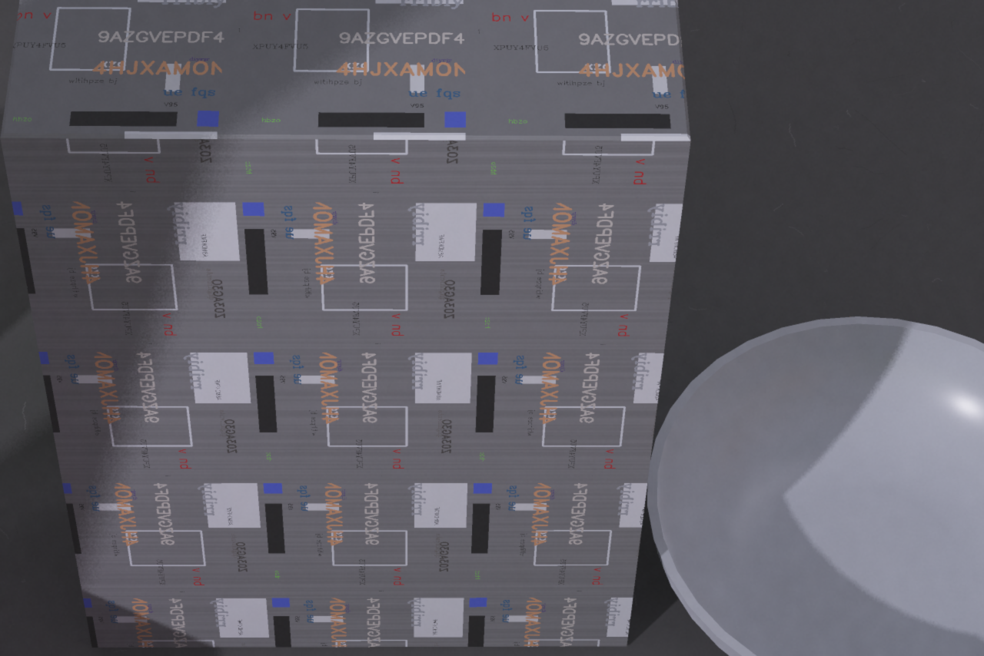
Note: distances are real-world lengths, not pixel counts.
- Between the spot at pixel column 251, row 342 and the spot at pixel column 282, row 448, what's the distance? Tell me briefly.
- Around 4.7 cm, point to point.
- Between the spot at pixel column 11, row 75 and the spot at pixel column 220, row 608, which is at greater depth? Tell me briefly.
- Probably the spot at pixel column 220, row 608.
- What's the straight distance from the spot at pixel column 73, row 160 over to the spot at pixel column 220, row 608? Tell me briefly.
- Looks like 19.7 cm.
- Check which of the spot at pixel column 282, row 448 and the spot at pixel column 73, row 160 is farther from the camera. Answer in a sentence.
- My answer is the spot at pixel column 282, row 448.
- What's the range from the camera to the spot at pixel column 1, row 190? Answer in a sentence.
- I'd estimate 88.8 cm.
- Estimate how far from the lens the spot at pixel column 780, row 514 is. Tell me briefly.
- Roughly 80.5 cm from the viewpoint.
